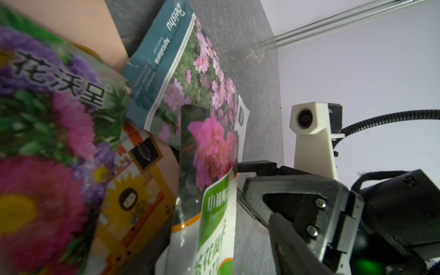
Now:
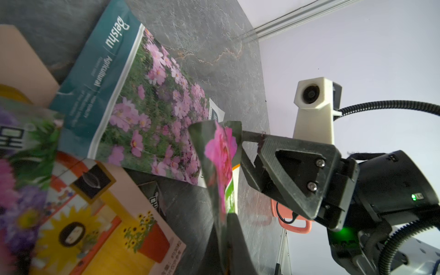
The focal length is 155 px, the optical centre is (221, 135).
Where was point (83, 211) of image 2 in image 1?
[137, 179]
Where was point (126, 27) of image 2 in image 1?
[182, 14]
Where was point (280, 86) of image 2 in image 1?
[295, 95]
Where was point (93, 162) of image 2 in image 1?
[147, 134]
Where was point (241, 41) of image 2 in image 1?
[264, 47]
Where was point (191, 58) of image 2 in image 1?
[225, 54]
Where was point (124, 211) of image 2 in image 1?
[166, 188]
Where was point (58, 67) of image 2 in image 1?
[126, 41]
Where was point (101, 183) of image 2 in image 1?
[151, 156]
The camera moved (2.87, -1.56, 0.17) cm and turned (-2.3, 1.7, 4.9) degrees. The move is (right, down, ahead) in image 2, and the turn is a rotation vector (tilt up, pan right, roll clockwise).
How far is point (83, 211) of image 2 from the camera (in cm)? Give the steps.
Same point in image 1: (137, 179)
Lens distortion: small, but non-square pixels can throw off triangulation
Depth ~ 8.7 cm
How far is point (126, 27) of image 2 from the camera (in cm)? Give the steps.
Same point in image 1: (182, 14)
Lens distortion: small, but non-square pixels can throw off triangulation
Depth ~ 11.9 cm
